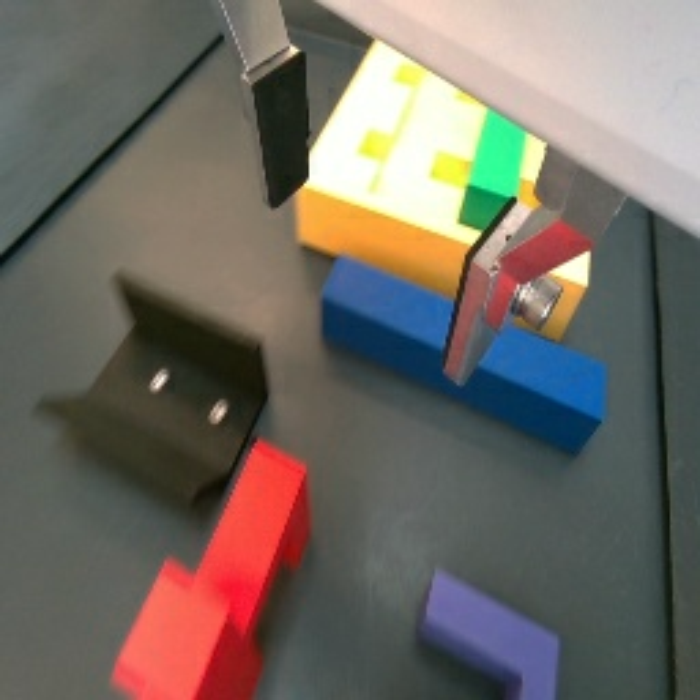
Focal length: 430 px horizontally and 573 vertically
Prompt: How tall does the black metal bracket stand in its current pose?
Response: 4.7 cm.

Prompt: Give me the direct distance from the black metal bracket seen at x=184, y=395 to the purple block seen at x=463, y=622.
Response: 21.6 cm.

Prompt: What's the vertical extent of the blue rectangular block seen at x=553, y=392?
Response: 3.7 cm.

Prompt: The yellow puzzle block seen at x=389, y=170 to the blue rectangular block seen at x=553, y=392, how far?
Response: 18.5 cm.

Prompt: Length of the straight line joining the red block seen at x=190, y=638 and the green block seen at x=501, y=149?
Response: 31.8 cm.

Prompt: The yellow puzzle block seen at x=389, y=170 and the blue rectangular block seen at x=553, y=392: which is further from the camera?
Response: The yellow puzzle block.

